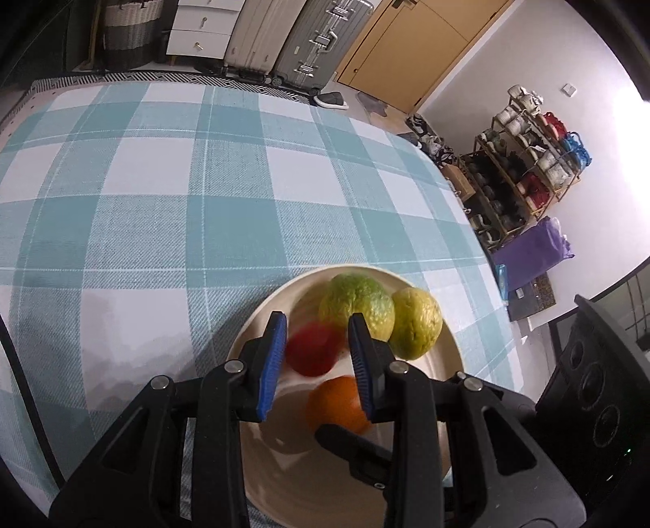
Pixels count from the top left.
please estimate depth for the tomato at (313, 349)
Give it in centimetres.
roughly 11.8 centimetres
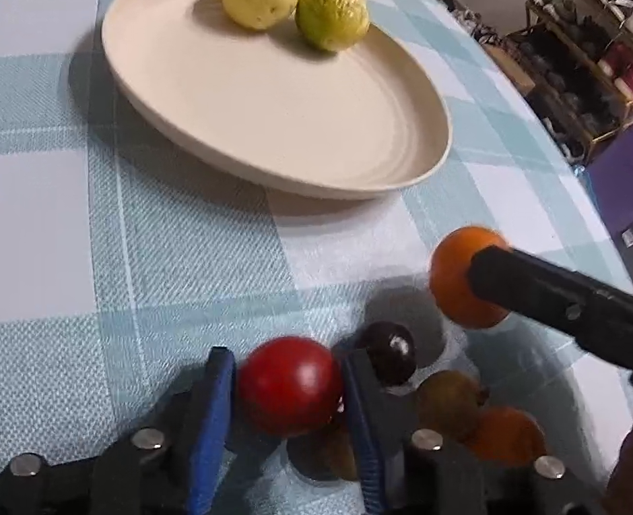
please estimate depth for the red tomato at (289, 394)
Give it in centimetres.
roughly 10.8 centimetres
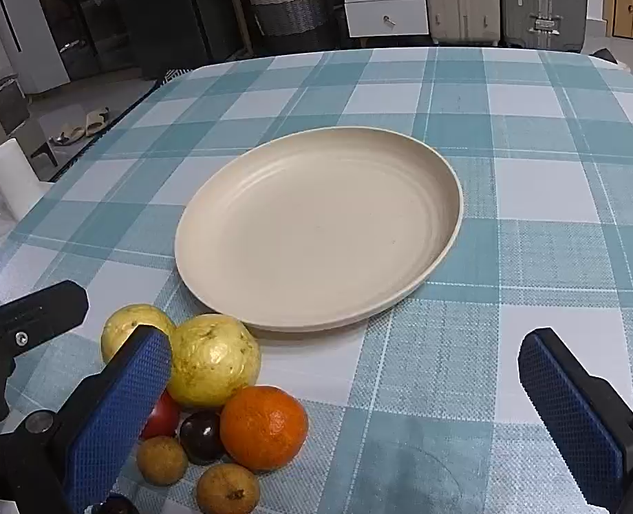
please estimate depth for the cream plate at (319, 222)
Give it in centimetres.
roughly 30.0 centimetres
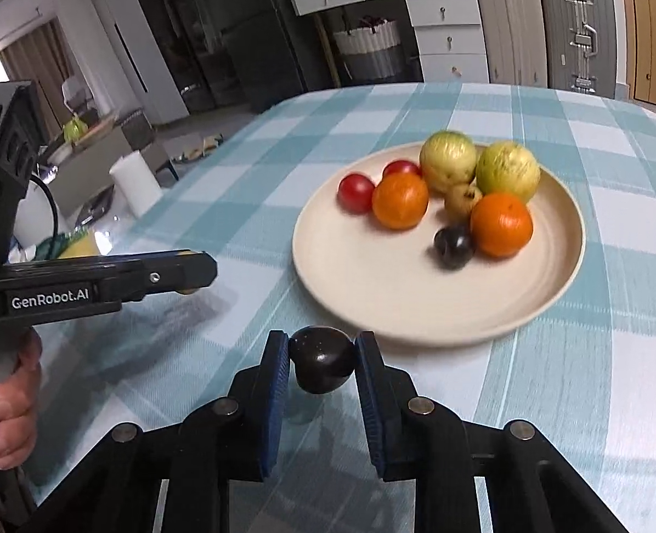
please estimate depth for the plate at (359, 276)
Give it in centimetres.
roughly 21.9 centimetres
